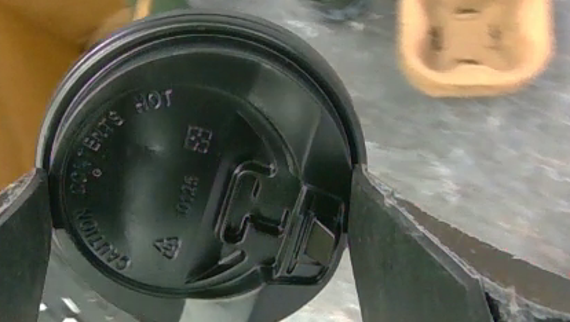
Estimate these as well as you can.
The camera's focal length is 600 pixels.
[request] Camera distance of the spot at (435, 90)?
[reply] 47.7 cm.
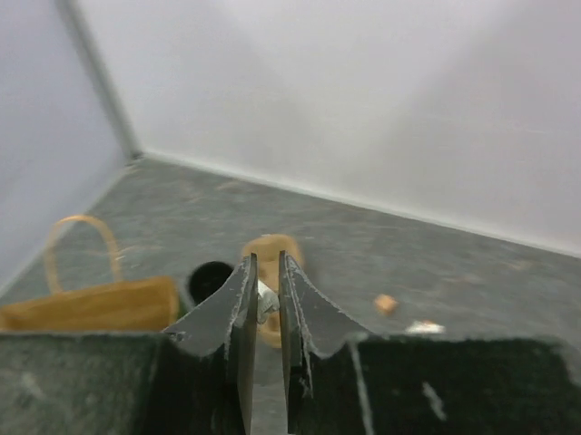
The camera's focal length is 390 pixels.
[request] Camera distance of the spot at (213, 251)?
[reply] 83.6 cm.
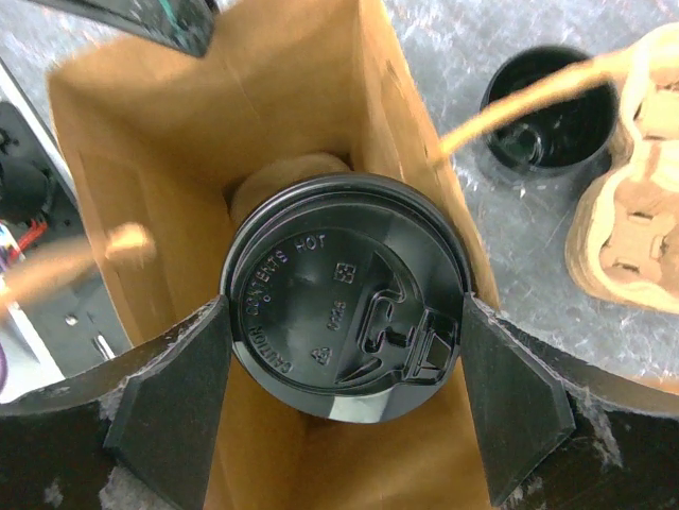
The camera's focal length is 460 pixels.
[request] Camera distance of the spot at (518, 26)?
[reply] 42.1 cm.
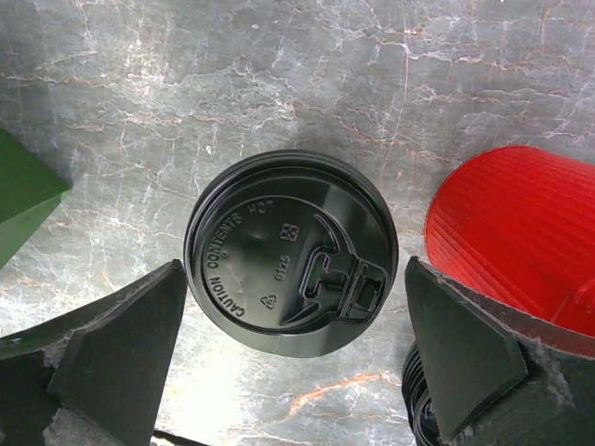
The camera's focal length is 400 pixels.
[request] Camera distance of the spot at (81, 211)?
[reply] 25.5 cm.
